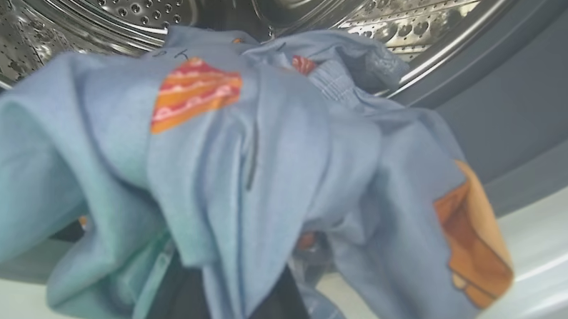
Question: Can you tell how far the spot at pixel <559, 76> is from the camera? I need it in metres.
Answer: approximately 0.119 metres

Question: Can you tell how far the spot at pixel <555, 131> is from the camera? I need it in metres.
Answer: approximately 0.117 metres

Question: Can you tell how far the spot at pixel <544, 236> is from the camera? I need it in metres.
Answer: approximately 0.162 metres

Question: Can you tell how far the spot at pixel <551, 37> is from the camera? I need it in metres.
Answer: approximately 0.122 metres

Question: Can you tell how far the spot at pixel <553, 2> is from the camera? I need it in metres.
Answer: approximately 0.121 metres

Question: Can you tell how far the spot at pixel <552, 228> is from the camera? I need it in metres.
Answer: approximately 0.159 metres

